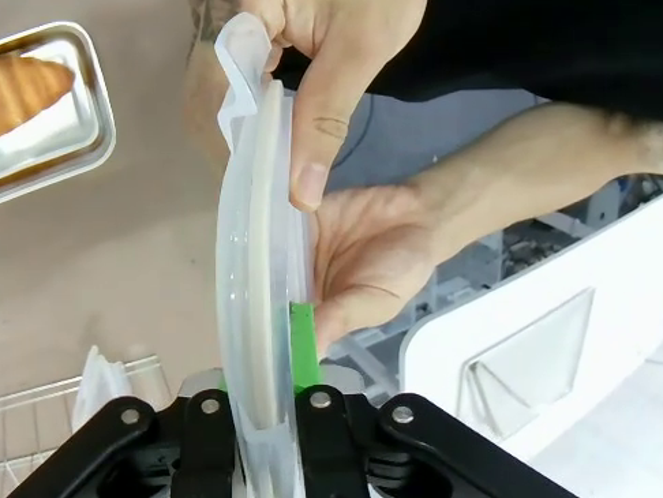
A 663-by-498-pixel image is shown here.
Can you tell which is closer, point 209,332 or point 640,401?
point 209,332

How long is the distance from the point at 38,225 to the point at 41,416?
0.223m

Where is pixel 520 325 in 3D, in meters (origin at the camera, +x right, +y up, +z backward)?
(0.352, -0.143, -0.873)

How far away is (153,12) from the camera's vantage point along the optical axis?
395 millimetres

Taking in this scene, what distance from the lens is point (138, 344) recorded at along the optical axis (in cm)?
49.0

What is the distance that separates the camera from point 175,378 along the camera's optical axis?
0.521 metres

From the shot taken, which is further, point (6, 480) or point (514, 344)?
point (514, 344)

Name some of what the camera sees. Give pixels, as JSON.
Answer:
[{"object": "lid", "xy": [251, 210]}]

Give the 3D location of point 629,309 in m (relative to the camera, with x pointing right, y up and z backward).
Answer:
(0.777, -0.160, -1.127)

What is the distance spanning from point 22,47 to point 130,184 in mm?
165

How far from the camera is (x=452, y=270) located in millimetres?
1927

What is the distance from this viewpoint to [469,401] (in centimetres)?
86.9

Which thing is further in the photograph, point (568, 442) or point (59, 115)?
point (568, 442)

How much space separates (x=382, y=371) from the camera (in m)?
1.090

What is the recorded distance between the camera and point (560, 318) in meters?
0.942

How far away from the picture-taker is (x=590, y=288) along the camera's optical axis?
38.18 inches

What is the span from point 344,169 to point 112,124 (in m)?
1.188

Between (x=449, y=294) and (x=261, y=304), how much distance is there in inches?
74.98
